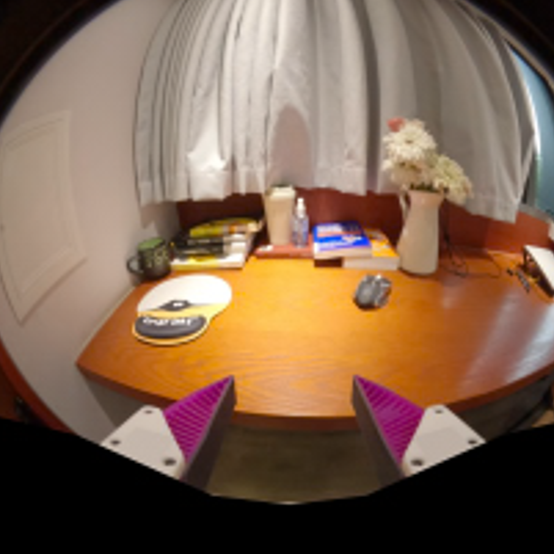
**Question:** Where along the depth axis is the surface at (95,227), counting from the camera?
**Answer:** 431 mm.

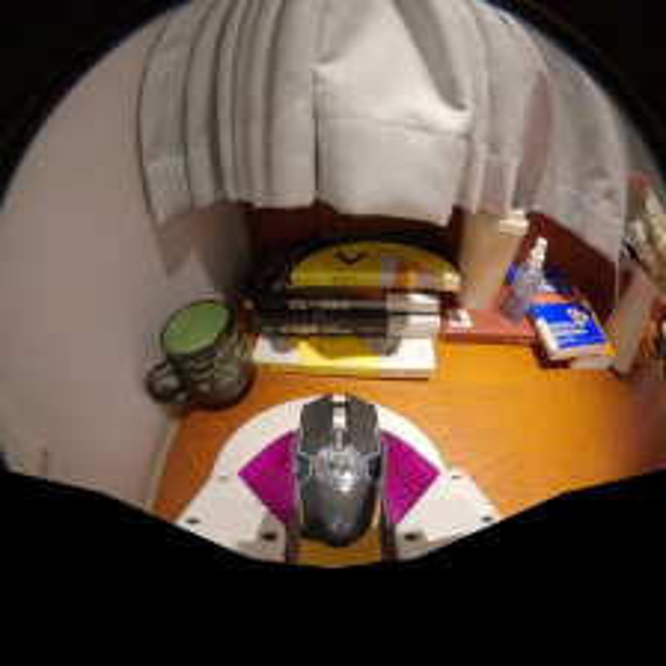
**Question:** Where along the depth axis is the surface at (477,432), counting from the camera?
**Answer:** 238 mm.

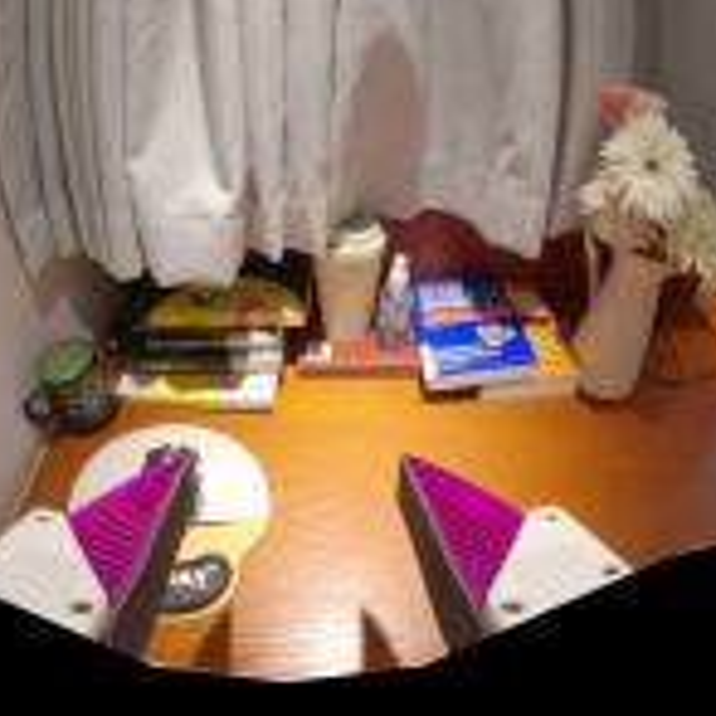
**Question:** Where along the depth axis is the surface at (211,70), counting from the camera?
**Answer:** 283 mm.

